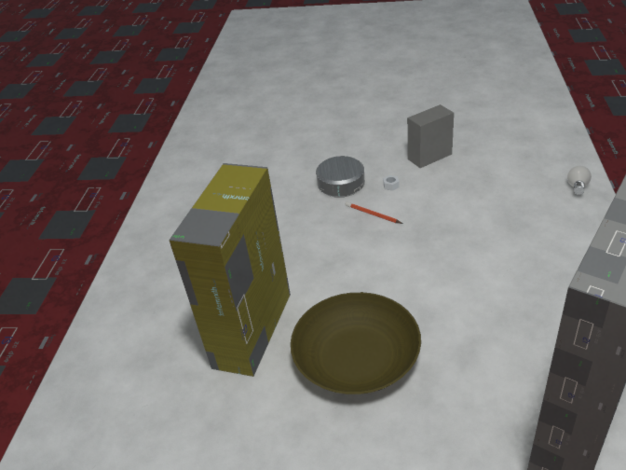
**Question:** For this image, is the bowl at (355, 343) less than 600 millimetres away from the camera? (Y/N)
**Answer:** N

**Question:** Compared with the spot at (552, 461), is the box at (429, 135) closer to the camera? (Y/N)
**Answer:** N

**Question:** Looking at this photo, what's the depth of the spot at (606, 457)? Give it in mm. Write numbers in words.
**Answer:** six hundred seventy-eight millimetres

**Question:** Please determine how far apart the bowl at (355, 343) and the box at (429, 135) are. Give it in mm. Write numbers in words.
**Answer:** four hundred forty-one millimetres

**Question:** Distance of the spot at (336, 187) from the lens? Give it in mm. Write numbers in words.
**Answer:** one thousand seventy-three millimetres

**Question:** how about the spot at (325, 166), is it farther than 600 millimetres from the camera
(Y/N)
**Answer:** Y

